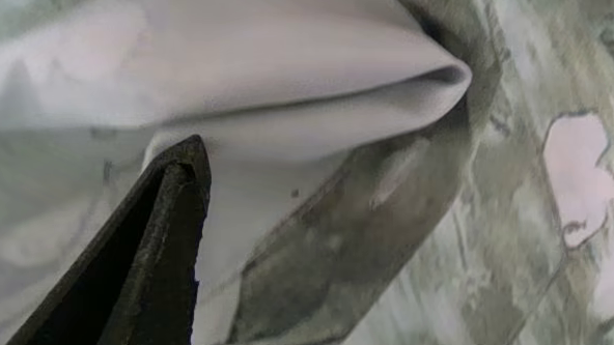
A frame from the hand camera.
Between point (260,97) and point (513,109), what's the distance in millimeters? 65 millimetres
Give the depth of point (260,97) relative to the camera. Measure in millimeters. 143 millimetres
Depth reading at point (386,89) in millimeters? 142 millimetres
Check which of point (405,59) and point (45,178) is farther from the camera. point (45,178)
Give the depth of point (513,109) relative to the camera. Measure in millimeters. 164 millimetres
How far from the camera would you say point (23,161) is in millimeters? 159 millimetres
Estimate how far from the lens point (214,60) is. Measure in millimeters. 146 millimetres
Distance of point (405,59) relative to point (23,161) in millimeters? 87 millimetres
